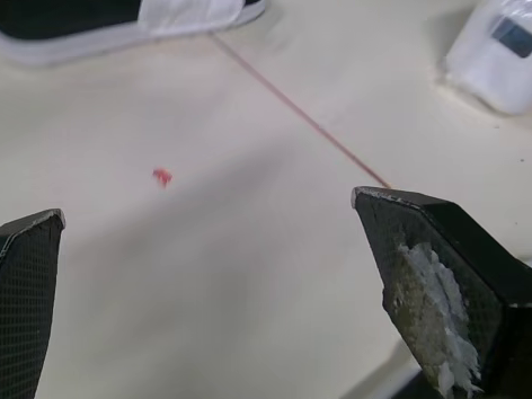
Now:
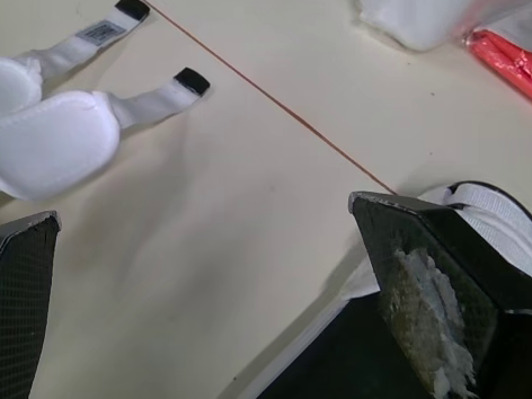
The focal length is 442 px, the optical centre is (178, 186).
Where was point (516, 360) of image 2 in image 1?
on the gripper
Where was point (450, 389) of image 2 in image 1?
on the gripper
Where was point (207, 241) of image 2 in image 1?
[275, 286]
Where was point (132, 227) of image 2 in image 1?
[205, 263]
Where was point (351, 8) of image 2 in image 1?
[436, 67]
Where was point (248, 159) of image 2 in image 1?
[320, 210]
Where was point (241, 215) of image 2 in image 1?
[310, 264]
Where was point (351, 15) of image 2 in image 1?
[435, 74]
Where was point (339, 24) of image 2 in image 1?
[423, 82]
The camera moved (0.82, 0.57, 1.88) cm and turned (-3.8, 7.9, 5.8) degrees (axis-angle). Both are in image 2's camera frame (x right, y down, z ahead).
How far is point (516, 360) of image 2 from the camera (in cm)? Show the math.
Same point in image 1: it moves with the camera, so can't triangulate
Depth by eye ~ 5.9 cm
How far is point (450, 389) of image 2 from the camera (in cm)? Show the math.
Same point in image 1: it moves with the camera, so can't triangulate
Depth by eye ~ 6.6 cm
